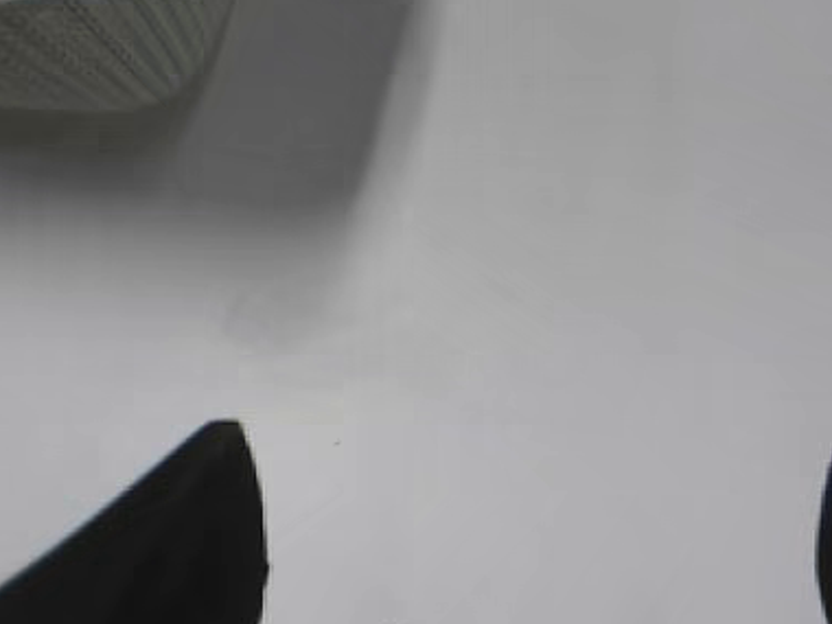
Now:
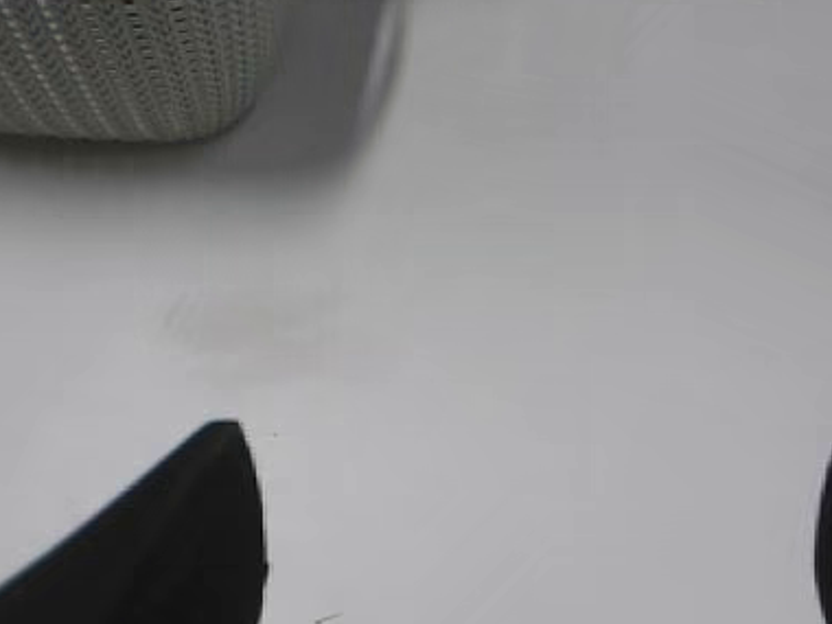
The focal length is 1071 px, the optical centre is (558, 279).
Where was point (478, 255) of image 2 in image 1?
[521, 257]
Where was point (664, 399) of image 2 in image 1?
[708, 409]
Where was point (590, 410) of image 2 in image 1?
[634, 421]
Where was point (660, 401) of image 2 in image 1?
[704, 411]
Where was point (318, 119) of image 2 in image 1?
[354, 109]
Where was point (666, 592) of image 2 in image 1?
[710, 605]
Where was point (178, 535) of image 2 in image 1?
on the gripper
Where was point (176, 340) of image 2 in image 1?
[229, 352]
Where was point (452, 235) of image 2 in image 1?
[494, 236]
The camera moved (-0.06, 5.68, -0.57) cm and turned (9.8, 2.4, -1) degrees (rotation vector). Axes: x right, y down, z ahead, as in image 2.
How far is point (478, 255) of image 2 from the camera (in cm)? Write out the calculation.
In image 1: (521, 257)
Lens distortion: small
Corrected for the turn = (521, 257) rotated by (-9.8, -2.4, 1) degrees = (474, 441)
Disparity in y = 441 - 255 = 186 px
Pixels from centre = 441 - 279 = 162 px
Depth = (focal length * move down - pixels from centre * move ahead) / disparity = (1071 * 5.68 - 162 * (-0.57)) / 186 = (6083.28 - (-92.34)) / 186 = 6175.62 / 186 = 33.2 cm
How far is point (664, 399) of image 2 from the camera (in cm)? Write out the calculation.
In image 1: (708, 409)
Lens distortion: small
Corrected for the turn = (708, 409) rotated by (-9.8, -2.4, 1) degrees = (663, 602)
Disparity in y = 602 - 399 = 203 px
Pixels from centre = 602 - 279 = 323 px
Depth = (focal length * move down - pixels from centre * move ahead) / disparity = (1071 * 5.68 - 323 * (-0.57)) / 203 = (6083.28 - (-184.11)) / 203 = 6267.39 / 203 = 30.9 cm
